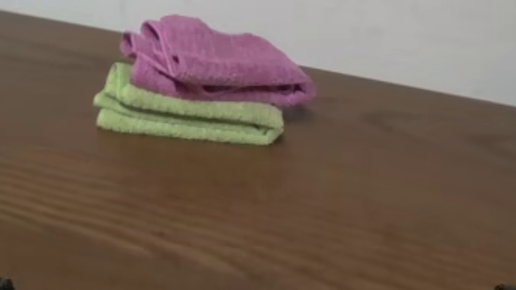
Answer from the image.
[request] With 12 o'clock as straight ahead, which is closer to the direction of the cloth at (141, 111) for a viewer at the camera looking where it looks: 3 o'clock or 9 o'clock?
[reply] 9 o'clock
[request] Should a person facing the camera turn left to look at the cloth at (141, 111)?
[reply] no
